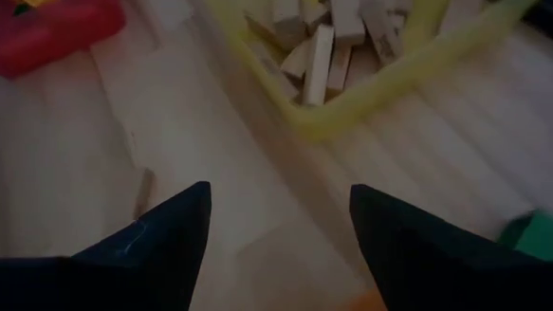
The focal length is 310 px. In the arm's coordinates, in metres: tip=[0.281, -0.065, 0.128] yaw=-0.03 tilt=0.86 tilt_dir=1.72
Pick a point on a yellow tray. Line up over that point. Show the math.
Yellow tray: at (319, 122)
Going straight down, the gripper lands at: (306, 251)
Error right in the image ~ 0.017 m
Error up in the image ~ 0.087 m
Image right, in the arm's axes = (cos(yaw), sin(yaw)) = (cos(-0.03), sin(-0.03)) = (1.000, -0.030)
Image up, in the arm's axes = (-sin(yaw), cos(yaw)) = (0.030, 1.000)
Move = error right * image right + error up * image up = 0.017 * (1.000, -0.030) + 0.087 * (0.030, 1.000) = (0.020, 0.086) m
Goal = tip + move = (0.281, -0.065) + (0.020, 0.086) = (0.301, 0.021) m
Distance to move = sqrt(0.020**2 + 0.086**2) = 0.088 m
Lined up before the move (within 0.02 m)? 0.088 >= 0.02, so no
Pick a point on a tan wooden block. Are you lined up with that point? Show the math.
Tan wooden block: at (386, 41)
Going straight down, the gripper lands at: (306, 251)
Error right in the image ~ 0.080 m
Error up in the image ~ 0.162 m
Image right, in the arm's axes = (cos(yaw), sin(yaw)) = (cos(-0.03), sin(-0.03)) = (1.000, -0.030)
Image up, in the arm's axes = (-sin(yaw), cos(yaw)) = (0.030, 1.000)
Move = error right * image right + error up * image up = 0.080 * (1.000, -0.030) + 0.162 * (0.030, 1.000) = (0.085, 0.160) m
Goal = tip + move = (0.281, -0.065) + (0.085, 0.160) = (0.366, 0.095) m
Distance to move = sqrt(0.085**2 + 0.160**2) = 0.181 m
Lined up (within 0.02 m)? 0.181 >= 0.02, so no
